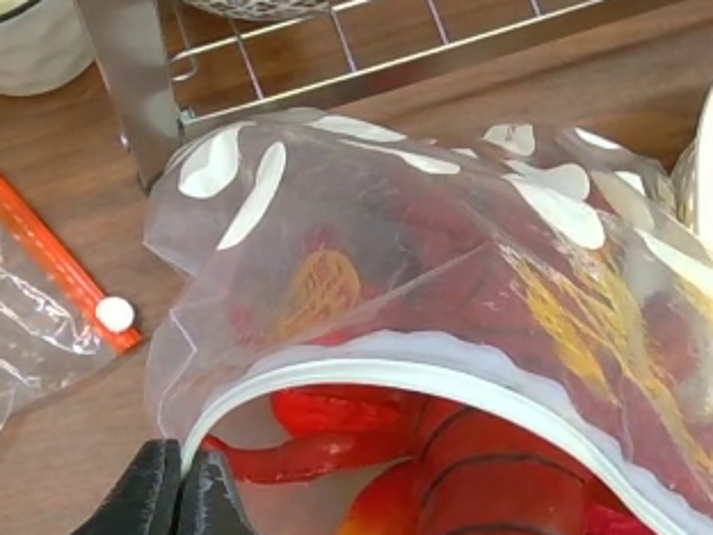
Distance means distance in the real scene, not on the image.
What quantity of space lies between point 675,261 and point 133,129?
0.564ft

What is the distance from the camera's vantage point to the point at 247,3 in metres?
0.306

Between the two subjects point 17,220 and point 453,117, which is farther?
point 453,117

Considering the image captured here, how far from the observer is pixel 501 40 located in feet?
1.242

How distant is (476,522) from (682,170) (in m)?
0.204

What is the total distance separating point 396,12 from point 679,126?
0.458 feet

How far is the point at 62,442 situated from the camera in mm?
362

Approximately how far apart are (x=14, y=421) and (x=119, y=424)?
0.045 meters

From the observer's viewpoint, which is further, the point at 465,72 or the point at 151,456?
the point at 465,72

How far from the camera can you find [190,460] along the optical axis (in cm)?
12.9

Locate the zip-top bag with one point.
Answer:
(471, 218)

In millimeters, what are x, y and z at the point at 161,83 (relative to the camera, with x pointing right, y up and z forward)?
(-59, 56, 268)

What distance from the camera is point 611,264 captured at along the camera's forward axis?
0.716 ft

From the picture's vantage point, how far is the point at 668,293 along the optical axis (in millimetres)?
232

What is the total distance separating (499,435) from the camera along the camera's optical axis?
0.636 ft

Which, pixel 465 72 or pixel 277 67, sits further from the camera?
pixel 465 72

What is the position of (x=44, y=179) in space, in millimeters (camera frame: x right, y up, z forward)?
(-135, 39, 376)

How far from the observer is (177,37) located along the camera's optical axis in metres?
0.369
